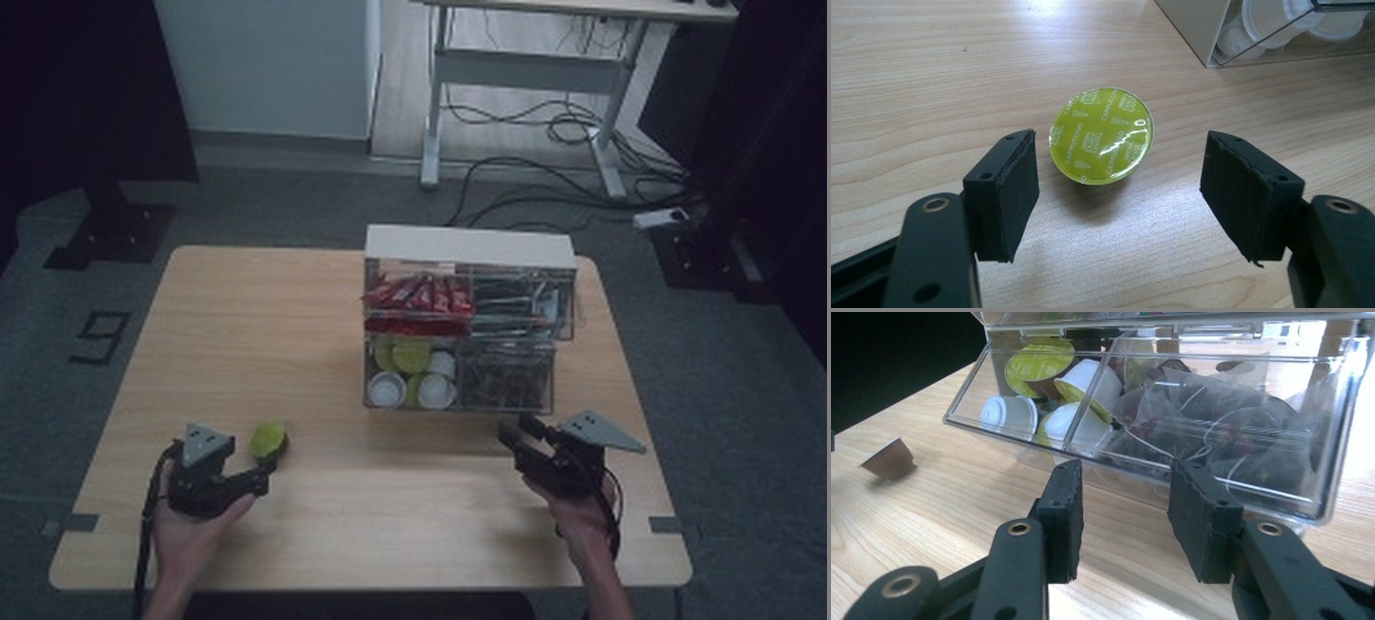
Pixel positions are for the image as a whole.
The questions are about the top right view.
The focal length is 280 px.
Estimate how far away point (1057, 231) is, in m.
0.14
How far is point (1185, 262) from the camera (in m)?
0.14
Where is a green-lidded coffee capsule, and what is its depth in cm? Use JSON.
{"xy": [1100, 135], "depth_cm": 13.1}
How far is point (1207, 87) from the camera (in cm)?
22.6
